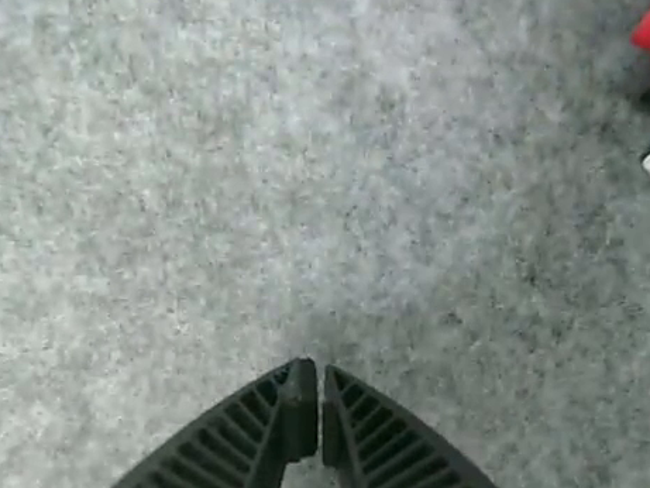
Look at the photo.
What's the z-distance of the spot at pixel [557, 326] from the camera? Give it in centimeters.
13.1
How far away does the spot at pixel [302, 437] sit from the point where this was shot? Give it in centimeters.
11.4
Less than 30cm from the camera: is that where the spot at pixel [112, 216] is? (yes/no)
Yes.
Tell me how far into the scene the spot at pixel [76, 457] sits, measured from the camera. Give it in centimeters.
13.3
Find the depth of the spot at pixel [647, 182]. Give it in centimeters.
13.3
